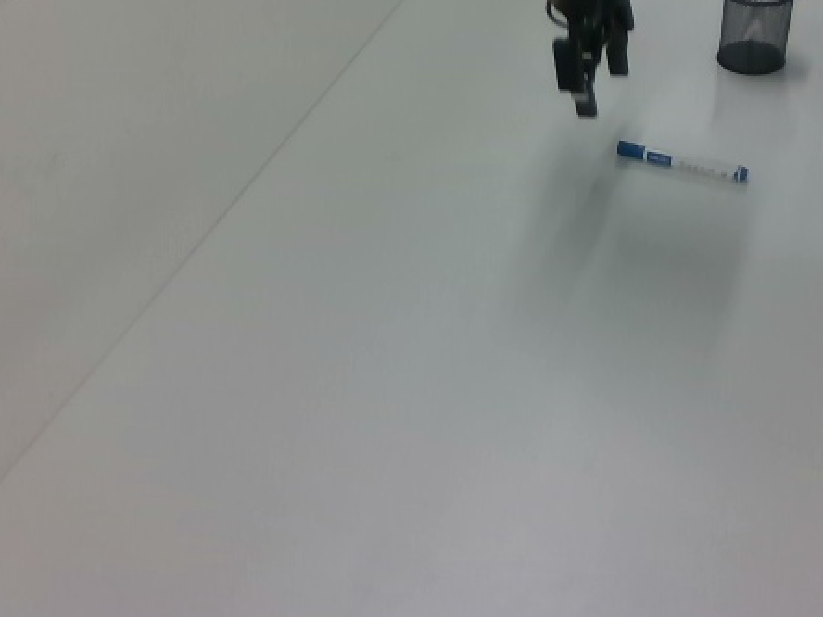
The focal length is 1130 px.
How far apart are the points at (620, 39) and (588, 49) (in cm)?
7.4
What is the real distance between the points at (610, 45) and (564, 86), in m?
0.116
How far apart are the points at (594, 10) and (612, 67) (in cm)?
13.5
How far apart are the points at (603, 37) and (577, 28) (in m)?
0.033
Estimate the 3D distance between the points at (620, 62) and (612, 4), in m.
0.121
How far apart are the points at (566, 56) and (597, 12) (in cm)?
5.5
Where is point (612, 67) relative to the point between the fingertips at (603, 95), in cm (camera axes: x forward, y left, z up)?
2.6, -1.5, 3.3
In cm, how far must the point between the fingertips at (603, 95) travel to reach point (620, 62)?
4.7
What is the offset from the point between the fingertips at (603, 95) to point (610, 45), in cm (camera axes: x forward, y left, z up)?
1.1, -1.0, 5.6
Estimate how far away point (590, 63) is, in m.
1.172
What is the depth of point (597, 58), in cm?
117.3
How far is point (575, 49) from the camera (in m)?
1.137
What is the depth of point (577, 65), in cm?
114.5
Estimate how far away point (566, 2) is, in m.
1.149
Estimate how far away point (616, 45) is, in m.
1.247
